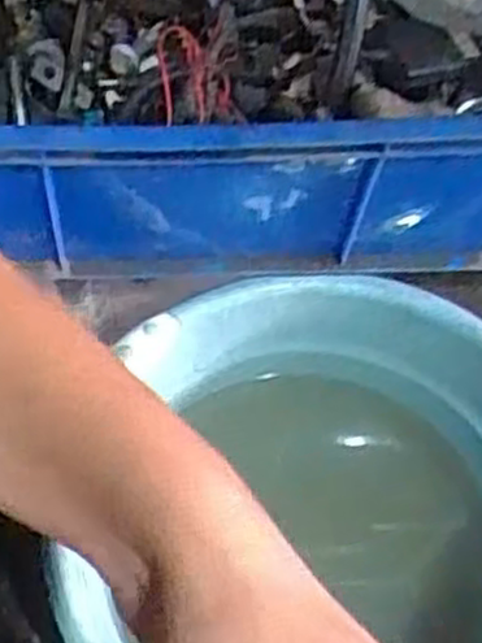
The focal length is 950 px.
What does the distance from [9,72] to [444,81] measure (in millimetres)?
315

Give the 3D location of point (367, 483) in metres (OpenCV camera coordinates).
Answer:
(0.148, 0.193, 1.134)

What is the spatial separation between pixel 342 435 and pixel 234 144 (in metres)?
0.603

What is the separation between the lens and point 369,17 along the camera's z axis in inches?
25.52

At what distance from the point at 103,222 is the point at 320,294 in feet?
0.594

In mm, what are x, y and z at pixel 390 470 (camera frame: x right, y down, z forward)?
(172, 175, 1117)

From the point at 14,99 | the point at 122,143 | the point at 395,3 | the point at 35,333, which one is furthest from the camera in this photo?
the point at 14,99

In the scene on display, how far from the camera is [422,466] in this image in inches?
43.45

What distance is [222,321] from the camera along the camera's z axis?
752 millimetres

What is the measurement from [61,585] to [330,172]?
31.5 centimetres

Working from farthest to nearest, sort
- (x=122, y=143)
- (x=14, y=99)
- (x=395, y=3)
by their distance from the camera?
(x=14, y=99)
(x=395, y=3)
(x=122, y=143)

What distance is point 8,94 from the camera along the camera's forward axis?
28.40 inches

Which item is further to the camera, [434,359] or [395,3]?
[434,359]

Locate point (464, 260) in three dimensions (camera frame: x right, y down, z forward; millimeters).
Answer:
(160, -42, 718)

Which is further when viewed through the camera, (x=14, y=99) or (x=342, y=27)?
(x=14, y=99)

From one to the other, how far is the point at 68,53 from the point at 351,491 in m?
0.636

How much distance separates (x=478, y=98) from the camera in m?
0.655

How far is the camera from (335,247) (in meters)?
0.692

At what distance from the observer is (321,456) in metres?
1.128

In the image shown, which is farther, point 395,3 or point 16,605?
point 16,605

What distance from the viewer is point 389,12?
2.117 ft

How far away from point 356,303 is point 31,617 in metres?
0.361

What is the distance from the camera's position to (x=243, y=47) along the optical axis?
0.657 metres
